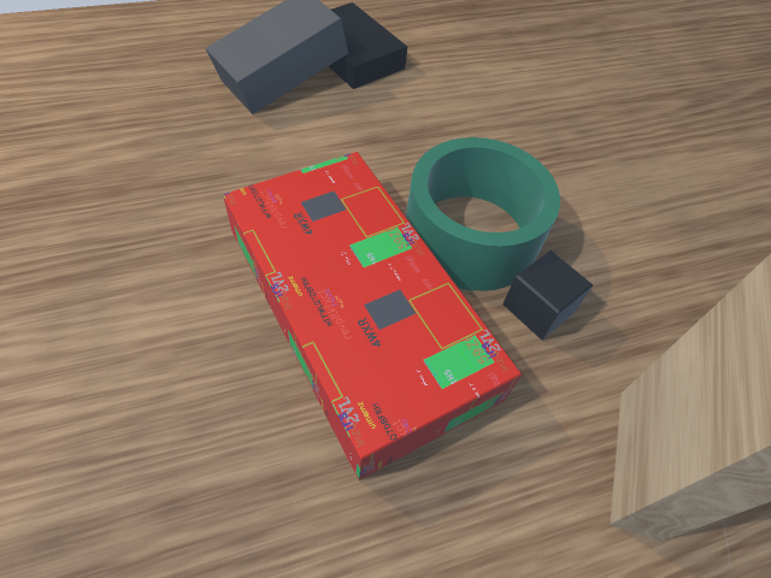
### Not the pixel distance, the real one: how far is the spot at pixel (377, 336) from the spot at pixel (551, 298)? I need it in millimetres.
108 millimeters.

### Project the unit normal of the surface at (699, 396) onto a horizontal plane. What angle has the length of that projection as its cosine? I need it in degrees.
0°.

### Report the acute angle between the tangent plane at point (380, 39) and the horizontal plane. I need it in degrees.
0°.

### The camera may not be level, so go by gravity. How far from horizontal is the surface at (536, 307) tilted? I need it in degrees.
90°.

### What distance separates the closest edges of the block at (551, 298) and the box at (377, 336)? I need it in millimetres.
39 millimeters.

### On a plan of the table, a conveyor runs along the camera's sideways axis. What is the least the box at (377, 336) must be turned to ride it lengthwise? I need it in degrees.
61°.

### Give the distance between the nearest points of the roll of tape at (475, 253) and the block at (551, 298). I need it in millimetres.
7 millimeters.

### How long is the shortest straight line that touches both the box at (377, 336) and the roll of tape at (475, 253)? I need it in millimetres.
6 millimeters.

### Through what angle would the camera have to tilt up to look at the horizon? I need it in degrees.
55°.

